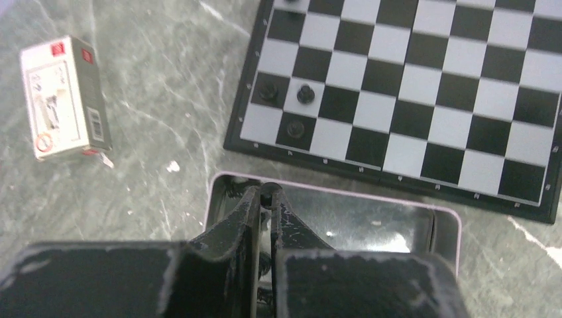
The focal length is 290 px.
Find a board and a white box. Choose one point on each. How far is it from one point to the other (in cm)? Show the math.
Board: pixel (426, 116), depth ≈ 24.6 cm
White box: pixel (67, 114), depth ≈ 26.2 cm
Difference in the image plane ≈ 32.4 cm
Depth difference = 26.2 − 24.6 = 1.6 cm
Total distance = √(difference in the image plane² + depth difference²) = √(32.4² + 1.6²) = 32.4 cm
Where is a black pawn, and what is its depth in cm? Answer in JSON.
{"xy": [305, 95], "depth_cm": 25.4}
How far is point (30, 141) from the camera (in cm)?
30.3
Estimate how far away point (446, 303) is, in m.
0.030
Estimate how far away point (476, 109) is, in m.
0.242
